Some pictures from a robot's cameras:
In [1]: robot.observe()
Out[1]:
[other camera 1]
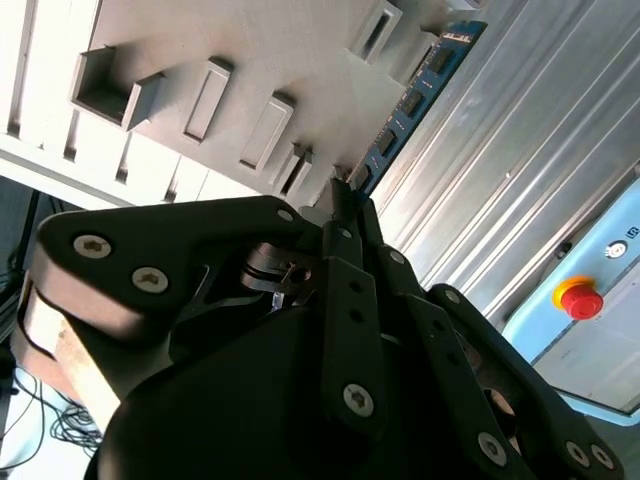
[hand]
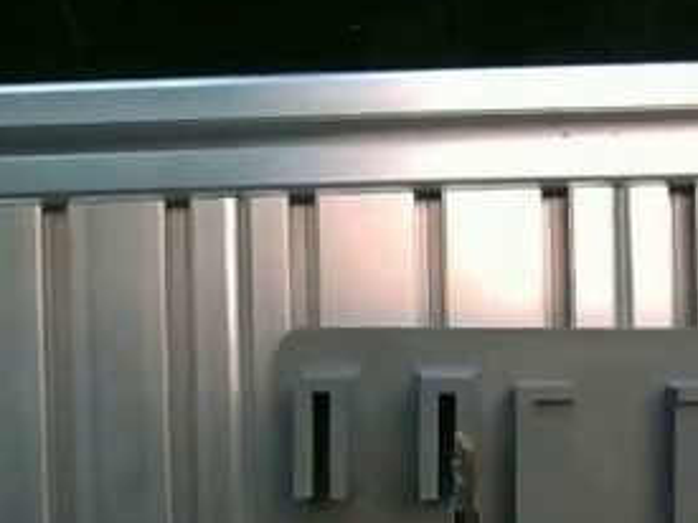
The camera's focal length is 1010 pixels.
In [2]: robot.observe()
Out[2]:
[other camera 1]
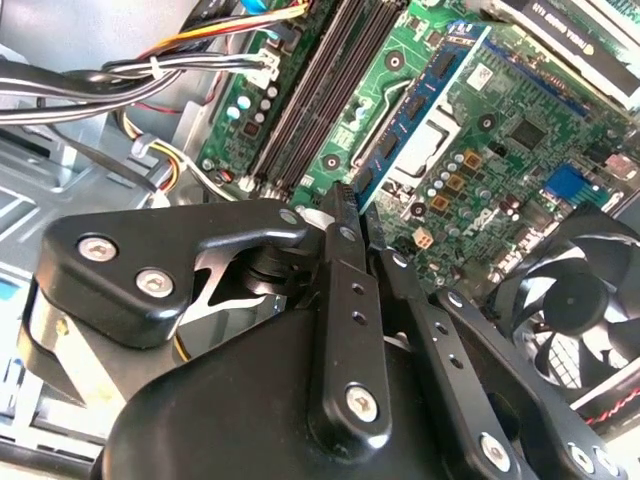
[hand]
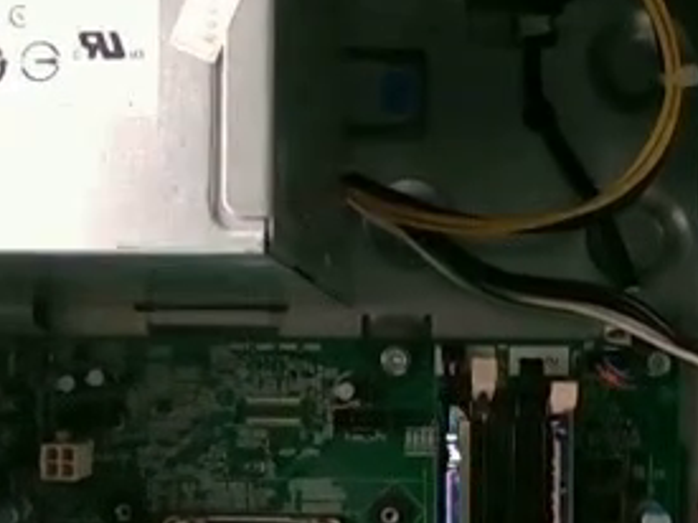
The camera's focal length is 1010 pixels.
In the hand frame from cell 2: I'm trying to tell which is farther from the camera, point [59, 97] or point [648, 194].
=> Point [648, 194].
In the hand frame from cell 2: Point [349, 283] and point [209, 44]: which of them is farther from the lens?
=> My answer is point [349, 283].
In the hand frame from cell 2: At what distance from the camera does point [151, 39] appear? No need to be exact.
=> Maybe 145 mm.
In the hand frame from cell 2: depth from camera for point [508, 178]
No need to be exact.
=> 292 mm.
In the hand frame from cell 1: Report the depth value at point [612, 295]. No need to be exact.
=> Roughly 311 mm from the viewpoint.
